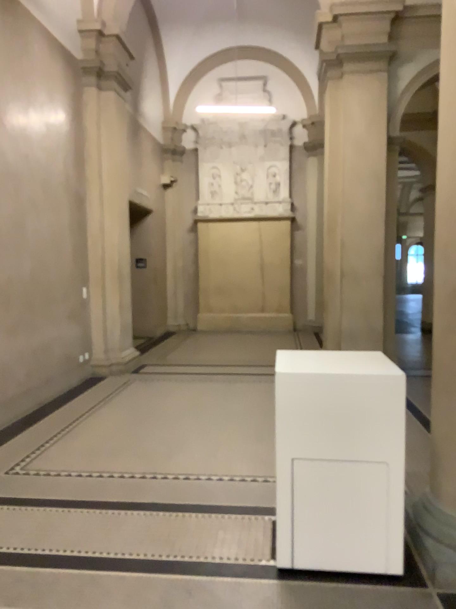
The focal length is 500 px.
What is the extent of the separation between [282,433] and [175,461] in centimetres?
167

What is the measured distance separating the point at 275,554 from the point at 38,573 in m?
1.17

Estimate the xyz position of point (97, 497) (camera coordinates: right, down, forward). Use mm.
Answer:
(-850, 1255, 3244)

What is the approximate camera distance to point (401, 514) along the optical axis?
2.38 m

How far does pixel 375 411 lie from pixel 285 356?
0.53m

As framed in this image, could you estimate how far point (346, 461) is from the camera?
2381 millimetres

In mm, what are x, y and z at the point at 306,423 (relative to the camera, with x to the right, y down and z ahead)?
(368, 572, 2383)

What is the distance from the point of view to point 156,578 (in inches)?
96.0

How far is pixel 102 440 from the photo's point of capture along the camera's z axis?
14.0ft

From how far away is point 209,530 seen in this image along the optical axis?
2.83m

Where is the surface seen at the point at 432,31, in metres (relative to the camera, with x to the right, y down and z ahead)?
(1.07, -1.42, 2.63)

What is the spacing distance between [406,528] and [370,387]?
33.4 inches

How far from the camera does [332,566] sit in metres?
2.42

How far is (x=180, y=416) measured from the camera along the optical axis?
4.91m

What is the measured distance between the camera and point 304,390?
93.3 inches

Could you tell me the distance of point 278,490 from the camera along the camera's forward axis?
2.42 m
